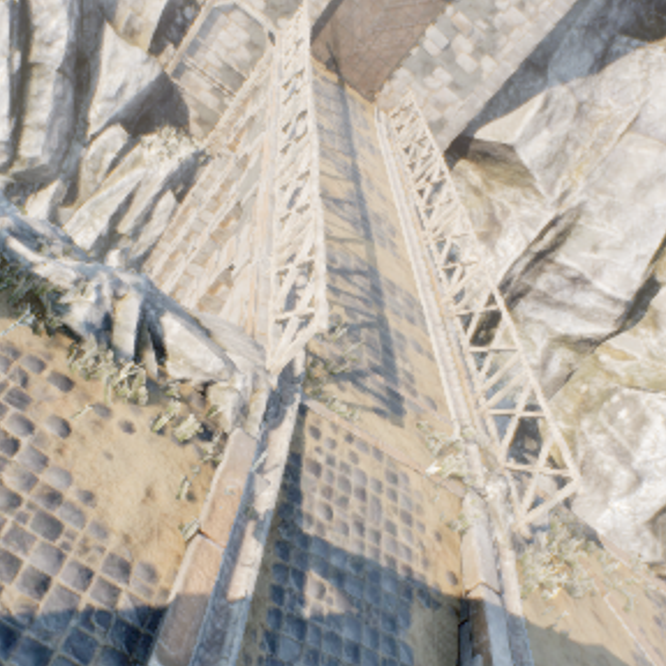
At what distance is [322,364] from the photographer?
1009 cm

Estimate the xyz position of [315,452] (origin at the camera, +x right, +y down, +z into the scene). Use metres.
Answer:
(-0.22, 1.46, 8.79)

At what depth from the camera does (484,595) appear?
858 cm

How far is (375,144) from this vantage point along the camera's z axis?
2161 cm

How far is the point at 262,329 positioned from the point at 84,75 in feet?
57.1

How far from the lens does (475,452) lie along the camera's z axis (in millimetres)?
11172

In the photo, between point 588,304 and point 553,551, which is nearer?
point 553,551

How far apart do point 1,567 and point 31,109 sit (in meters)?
20.2

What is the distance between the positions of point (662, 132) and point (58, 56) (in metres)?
19.7

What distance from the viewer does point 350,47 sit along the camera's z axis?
967 inches

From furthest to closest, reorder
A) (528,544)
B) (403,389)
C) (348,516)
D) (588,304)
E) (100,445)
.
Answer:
(588,304) > (403,389) > (528,544) > (348,516) > (100,445)

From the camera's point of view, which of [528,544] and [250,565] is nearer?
[250,565]

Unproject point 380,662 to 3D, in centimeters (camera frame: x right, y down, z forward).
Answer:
(49, 346, 752)

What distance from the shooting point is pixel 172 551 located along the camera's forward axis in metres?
6.13

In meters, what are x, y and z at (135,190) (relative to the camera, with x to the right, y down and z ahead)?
(-6.31, -4.42, 23.66)

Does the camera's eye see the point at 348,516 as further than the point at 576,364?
No

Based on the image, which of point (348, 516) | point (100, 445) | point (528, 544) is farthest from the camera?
point (528, 544)

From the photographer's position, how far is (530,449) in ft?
84.6

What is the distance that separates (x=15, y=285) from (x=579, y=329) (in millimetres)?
22193

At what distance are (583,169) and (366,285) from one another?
1603cm

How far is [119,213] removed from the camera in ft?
76.9

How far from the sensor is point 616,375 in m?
25.6

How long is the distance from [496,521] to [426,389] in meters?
2.48
